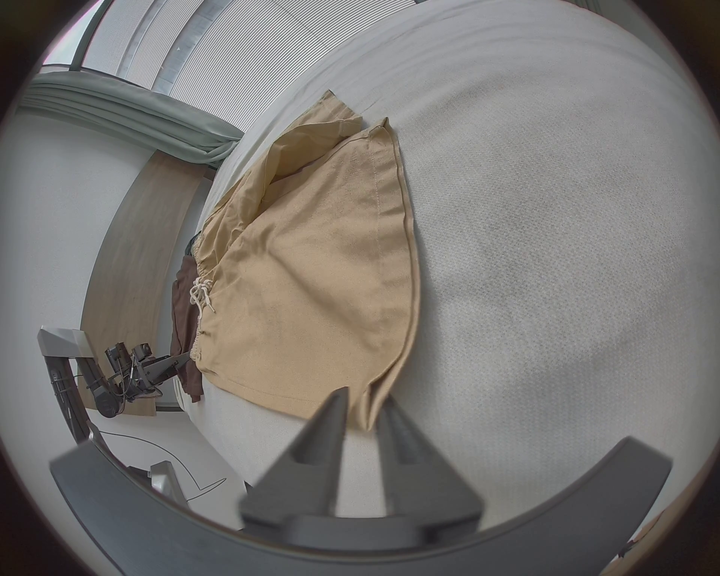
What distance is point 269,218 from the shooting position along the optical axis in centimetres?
22.0

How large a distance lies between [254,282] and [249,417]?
16.8 cm

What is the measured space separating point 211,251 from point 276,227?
10.03 inches

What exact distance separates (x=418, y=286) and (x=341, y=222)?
0.08m

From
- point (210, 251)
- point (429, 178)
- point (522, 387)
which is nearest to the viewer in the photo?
point (522, 387)

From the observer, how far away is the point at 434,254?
0.368ft

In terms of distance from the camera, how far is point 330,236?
0.15 meters

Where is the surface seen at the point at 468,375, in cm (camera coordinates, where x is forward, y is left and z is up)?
(8.7, -5.7, -4.5)

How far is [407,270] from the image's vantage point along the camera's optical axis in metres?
0.12

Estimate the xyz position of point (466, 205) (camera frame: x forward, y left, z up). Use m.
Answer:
(0.103, -0.065, 0.051)

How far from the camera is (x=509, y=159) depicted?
0.09 metres

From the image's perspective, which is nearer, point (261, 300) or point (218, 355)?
point (261, 300)

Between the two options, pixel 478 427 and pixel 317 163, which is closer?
pixel 478 427

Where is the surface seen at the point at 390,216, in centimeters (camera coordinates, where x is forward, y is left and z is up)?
(12.7, -2.1, 5.0)

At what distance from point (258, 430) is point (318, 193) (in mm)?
270

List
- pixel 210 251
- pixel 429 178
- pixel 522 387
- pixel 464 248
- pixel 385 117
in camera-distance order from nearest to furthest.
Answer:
1. pixel 522 387
2. pixel 464 248
3. pixel 429 178
4. pixel 385 117
5. pixel 210 251

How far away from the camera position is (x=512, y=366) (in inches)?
2.99

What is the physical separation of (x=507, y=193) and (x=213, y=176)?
63.53 inches

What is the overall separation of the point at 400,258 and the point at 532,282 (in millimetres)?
76

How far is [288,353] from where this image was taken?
15.5 cm

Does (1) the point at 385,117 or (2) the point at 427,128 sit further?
(1) the point at 385,117

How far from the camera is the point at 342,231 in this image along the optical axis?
0.476 ft

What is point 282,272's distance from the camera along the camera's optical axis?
0.597 feet
